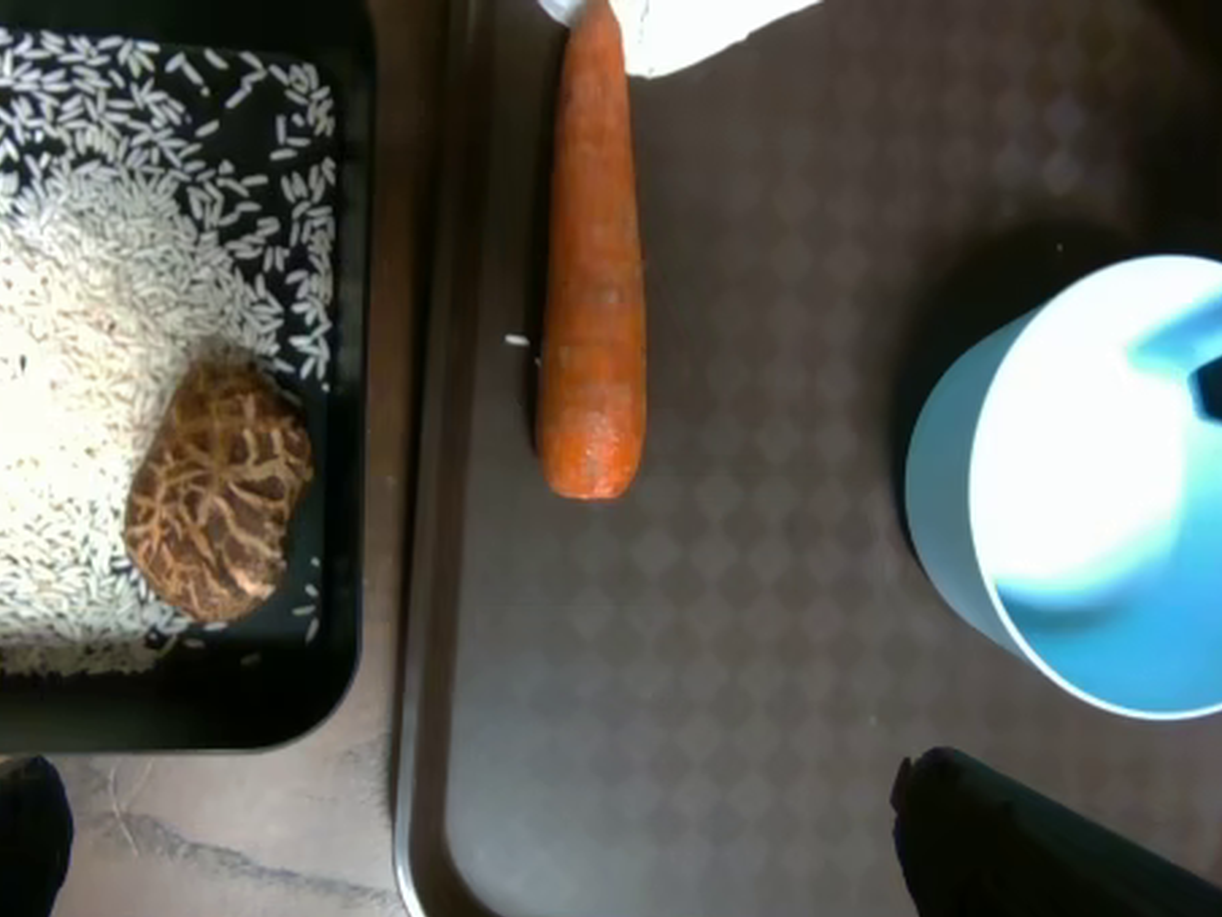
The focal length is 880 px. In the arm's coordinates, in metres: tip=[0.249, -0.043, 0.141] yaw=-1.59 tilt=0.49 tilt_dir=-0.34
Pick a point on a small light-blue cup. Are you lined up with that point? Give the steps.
Small light-blue cup: at (1131, 526)
Where the gripper would land: (391, 614)
Error right in the picture ≈ 0.234 m
Error up in the picture ≈ 0.026 m
Picture right, in the arm's axes = (cos(yaw), sin(yaw)) = (cos(-1.59), sin(-1.59)) = (-0.019, -1.000)
Picture up, in the arm's axes = (-sin(yaw), cos(yaw)) = (1.000, -0.019)
Move = error right · picture right + error up · picture up = 0.234 · (-0.019, -1.000) + 0.026 · (1.000, -0.019) = (0.022, -0.234) m
Target = tip + move = (0.249, -0.043) + (0.022, -0.234) = (0.271, -0.277) m
Length of the move = √(0.022² + (-0.234)²) = 0.235 m
Lined up (within 0.02 m)? 0.235 ≥ 0.02, so no
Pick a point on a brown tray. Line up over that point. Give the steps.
Brown tray: at (690, 650)
Where the gripper would land: (391, 614)
Error right in the picture ≈ 0.086 m
Error up in the picture ≈ -0.011 m
Picture right, in the arm's axes = (cos(yaw), sin(yaw)) = (cos(-1.59), sin(-1.59)) = (-0.019, -1.000)
Picture up, in the arm's axes = (-sin(yaw), cos(yaw)) = (1.000, -0.019)
Move = error right · picture right + error up · picture up = 0.086 · (-0.019, -1.000) + (-0.011) · (1.000, -0.019) = (-0.013, -0.086) m
Target = tip + move = (0.249, -0.043) + (-0.013, -0.086) = (0.236, -0.129) m
Length of the move = √((-0.013)² + (-0.086)²) = 0.087 m
Already lined up (within 0.02 m)? 0.087 ≥ 0.02, so no
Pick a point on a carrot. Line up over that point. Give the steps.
Carrot: at (596, 301)
Where the gripper would land: (391, 614)
Error right in the picture ≈ 0.048 m
Error up in the picture ≈ 0.083 m
Picture right, in the arm's axes = (cos(yaw), sin(yaw)) = (cos(-1.59), sin(-1.59)) = (-0.019, -1.000)
Picture up, in the arm's axes = (-sin(yaw), cos(yaw)) = (1.000, -0.019)
Move = error right · picture right + error up · picture up = 0.048 · (-0.019, -1.000) + 0.083 · (1.000, -0.019) = (0.082, -0.050) m
Target = tip + move = (0.249, -0.043) + (0.082, -0.050) = (0.331, -0.093) m
Length of the move = √(0.082² + (-0.050)²) = 0.096 m
Already lined up (within 0.02 m)? 0.096 ≥ 0.02, so no
